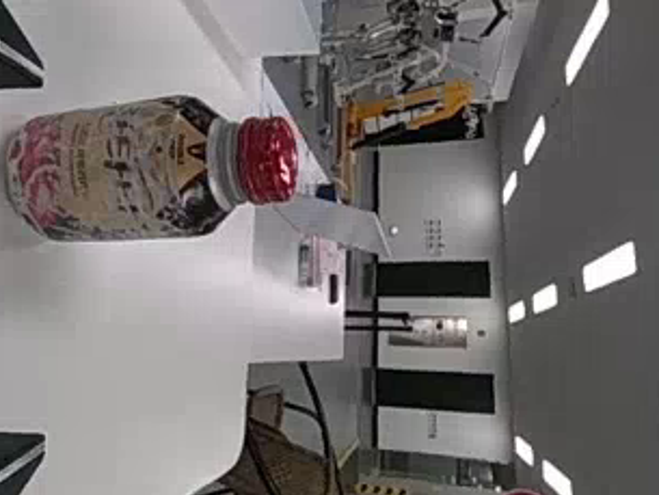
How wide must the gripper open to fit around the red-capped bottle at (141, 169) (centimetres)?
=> 5.8 centimetres
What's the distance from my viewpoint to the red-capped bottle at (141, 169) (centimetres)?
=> 19.5 centimetres
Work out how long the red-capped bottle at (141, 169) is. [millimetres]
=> 132 millimetres
